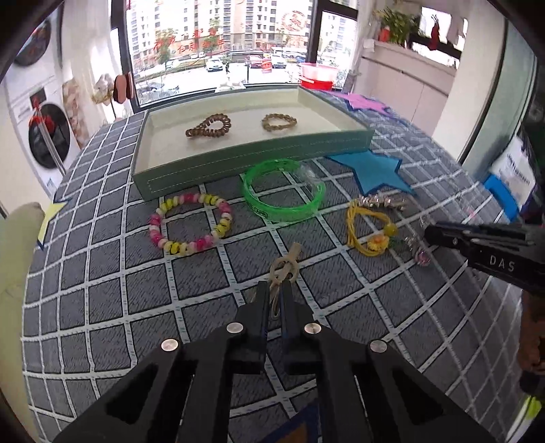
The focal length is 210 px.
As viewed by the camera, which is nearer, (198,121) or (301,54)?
(198,121)

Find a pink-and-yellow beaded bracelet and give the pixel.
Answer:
(223, 225)

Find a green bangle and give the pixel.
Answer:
[266,211]

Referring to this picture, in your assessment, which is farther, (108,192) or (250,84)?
(250,84)

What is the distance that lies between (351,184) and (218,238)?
0.147 metres

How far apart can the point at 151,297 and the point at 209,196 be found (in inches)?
3.89

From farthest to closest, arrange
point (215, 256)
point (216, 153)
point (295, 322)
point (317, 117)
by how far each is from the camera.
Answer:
point (317, 117) > point (216, 153) > point (215, 256) > point (295, 322)

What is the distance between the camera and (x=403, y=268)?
15.0 centimetres

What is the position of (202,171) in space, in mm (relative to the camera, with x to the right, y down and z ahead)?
(-68, -58, 184)

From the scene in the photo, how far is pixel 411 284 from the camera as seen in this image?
14.1 cm

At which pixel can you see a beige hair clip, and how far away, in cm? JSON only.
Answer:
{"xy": [288, 264], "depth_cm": 14.7}

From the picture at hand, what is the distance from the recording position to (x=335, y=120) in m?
0.296

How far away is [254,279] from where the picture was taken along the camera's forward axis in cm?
14.0

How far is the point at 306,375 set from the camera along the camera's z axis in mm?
103

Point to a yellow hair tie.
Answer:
(370, 244)

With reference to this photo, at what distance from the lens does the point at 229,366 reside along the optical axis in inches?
2.35

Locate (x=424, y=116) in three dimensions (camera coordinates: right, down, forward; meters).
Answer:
(1.133, -0.885, 1.107)

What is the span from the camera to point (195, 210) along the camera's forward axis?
175 mm

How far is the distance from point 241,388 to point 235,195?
0.511 feet

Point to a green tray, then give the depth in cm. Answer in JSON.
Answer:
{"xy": [252, 160], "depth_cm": 20.0}

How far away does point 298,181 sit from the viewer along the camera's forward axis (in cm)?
20.5

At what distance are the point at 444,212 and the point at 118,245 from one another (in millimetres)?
355
